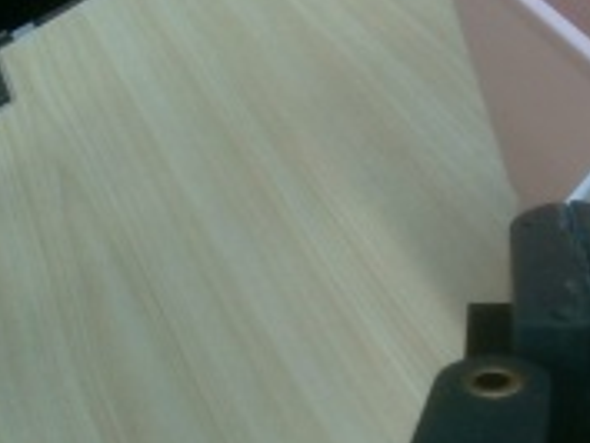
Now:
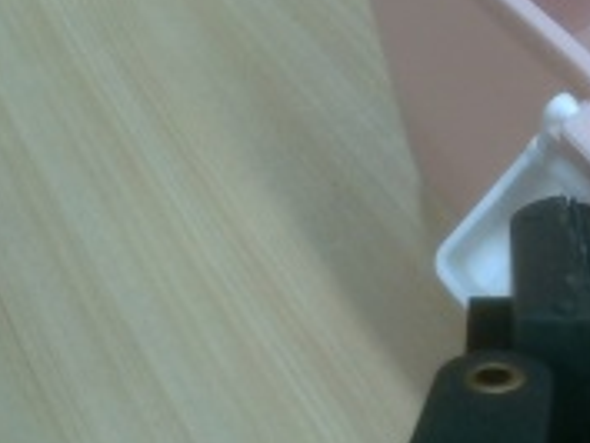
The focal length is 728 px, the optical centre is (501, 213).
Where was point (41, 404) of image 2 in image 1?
[200, 404]
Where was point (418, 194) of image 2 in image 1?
[514, 212]
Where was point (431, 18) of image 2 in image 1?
[515, 59]
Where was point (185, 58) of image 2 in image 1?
[306, 100]
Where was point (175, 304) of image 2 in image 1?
[306, 316]
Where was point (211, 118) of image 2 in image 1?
[330, 151]
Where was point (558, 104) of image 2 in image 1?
out of view
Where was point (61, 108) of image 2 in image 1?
[206, 149]
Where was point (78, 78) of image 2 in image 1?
[218, 123]
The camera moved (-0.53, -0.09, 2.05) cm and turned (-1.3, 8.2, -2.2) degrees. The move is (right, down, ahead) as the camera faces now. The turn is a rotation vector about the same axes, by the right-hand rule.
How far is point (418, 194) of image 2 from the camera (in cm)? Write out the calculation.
Match in image 1: (514, 212)
Lens distortion: small
Corrected for the turn = (514, 212) rotated by (1.3, -8.2, 2.2) degrees = (410, 194)
Shift in x = 410 − 418 = -8 px, too small to triangulate
Estimated depth ≈ 23.6 cm
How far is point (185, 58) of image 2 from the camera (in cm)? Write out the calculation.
Match in image 1: (306, 100)
Lens distortion: small
Corrected for the turn = (306, 100) rotated by (1.3, -8.2, 2.2) degrees = (193, 67)
Shift in y = 67 − 58 = 9 px, too small to triangulate
Estimated depth ≈ 26.3 cm
